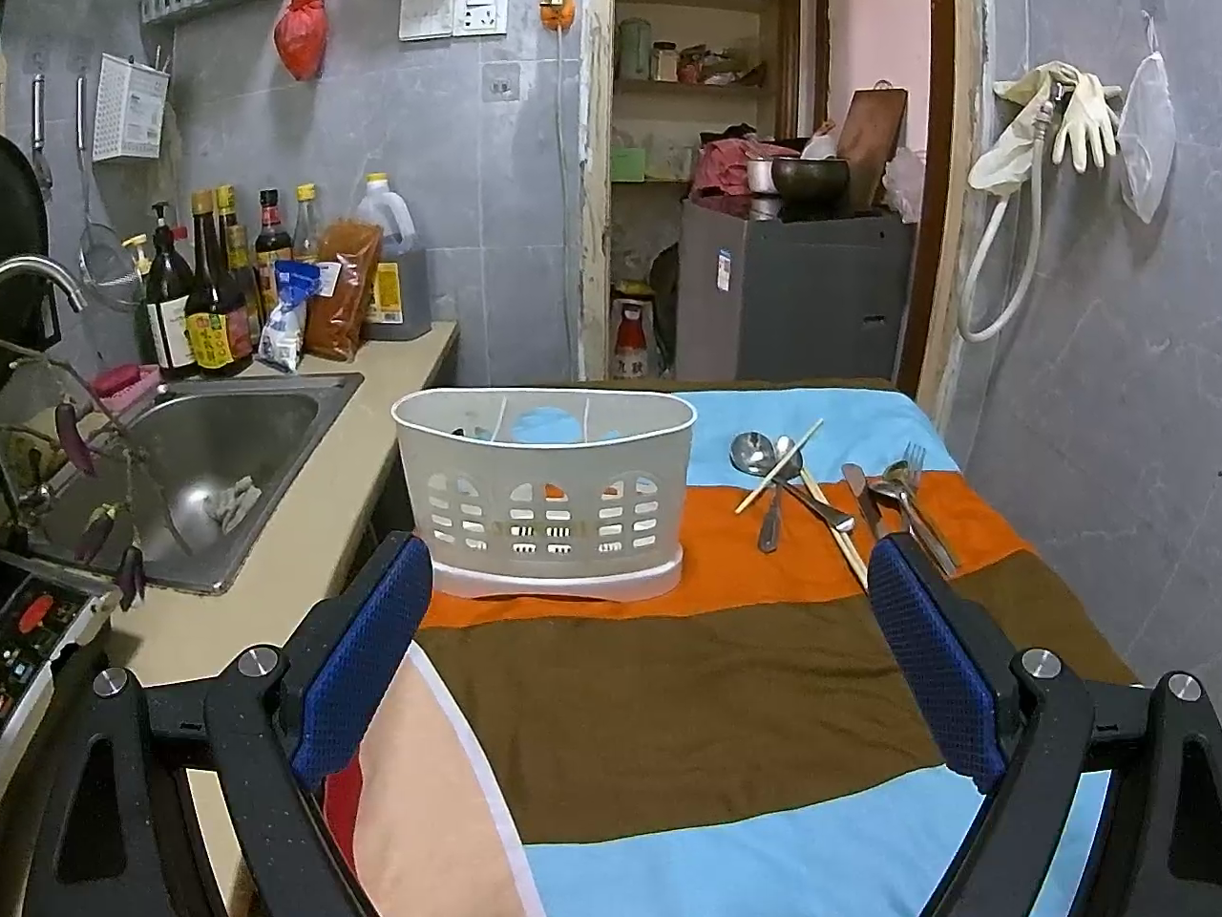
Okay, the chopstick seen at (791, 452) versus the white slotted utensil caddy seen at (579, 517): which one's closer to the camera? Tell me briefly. Should be the white slotted utensil caddy.
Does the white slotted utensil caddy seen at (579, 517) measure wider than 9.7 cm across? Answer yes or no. yes
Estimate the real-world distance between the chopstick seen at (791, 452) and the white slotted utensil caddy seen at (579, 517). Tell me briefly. Looks like 27 cm.
